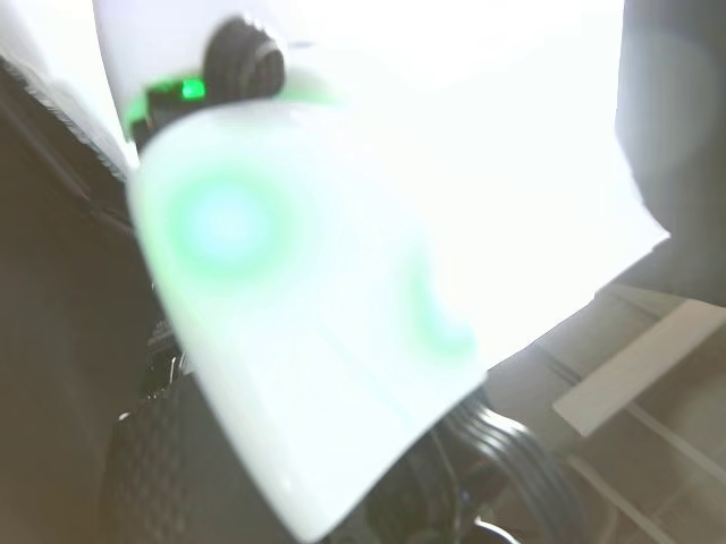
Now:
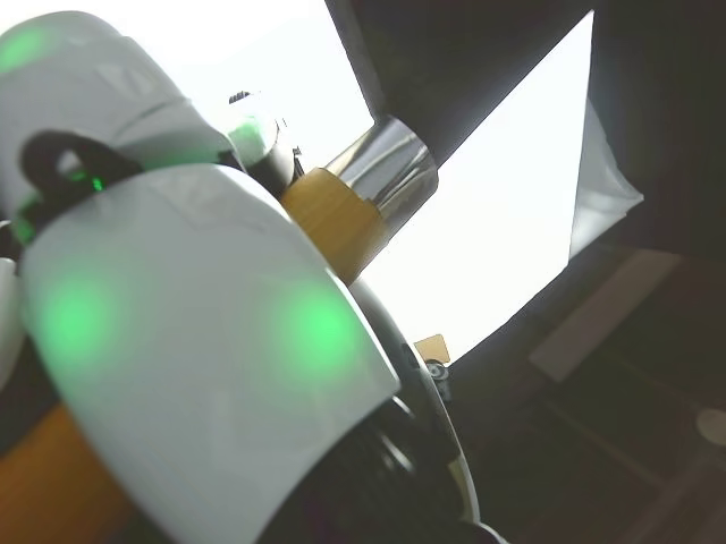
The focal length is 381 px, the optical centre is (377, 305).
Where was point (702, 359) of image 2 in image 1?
out of view
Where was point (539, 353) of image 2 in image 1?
[565, 403]
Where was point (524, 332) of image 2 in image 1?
[552, 381]
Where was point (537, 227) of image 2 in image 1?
[562, 251]
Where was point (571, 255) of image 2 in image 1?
[596, 286]
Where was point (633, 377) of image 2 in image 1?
[666, 442]
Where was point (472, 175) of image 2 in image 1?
[501, 191]
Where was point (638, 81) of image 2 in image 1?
[661, 123]
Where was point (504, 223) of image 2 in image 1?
[529, 242]
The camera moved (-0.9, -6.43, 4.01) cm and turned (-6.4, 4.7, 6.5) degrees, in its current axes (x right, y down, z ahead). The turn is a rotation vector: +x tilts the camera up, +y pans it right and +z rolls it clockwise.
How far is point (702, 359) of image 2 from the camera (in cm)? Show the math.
Match in image 1: out of view, so can't triangulate
Estimated depth ≈ 162.9 cm
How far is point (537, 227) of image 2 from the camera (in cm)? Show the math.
Match in image 1: (562, 251)
Lens distortion: small
With the camera's turn undone = (562, 251) rotated by (6.4, -4.7, -6.5) degrees = (519, 191)
Disparity in y = 191 − 227 = -36 px
Pixels from centre = 191 − 305 = -114 px
Depth = (focal length × move down − pixels from centre × move ahead) ÷ disparity = (381 × (-6.43) − (-114) × 4.01) ÷ (-36) = (-2449.83 − (-457.14)) ÷ (-36) = -1992.69 ÷ (-36) = 55.4 cm
